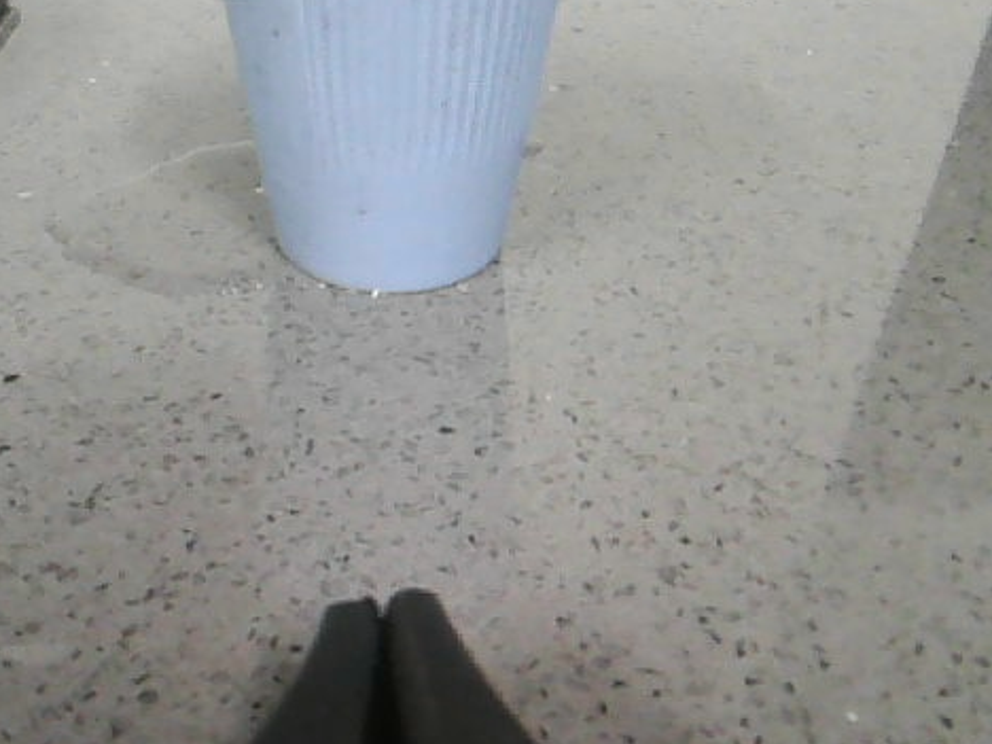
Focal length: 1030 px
Q1. How far to go forward till I'm level with the light blue ribbed cup at column 391, row 22? (in millimetres) Tell me briefly.
A1. Approx. 105 mm.

Q2. Check the wrist cam and decide if the hand goes up or down to aim at the light blue ribbed cup at column 391, row 22. Answer in a sentence.
A2. Go up to aim at the light blue ribbed cup at column 391, row 22.

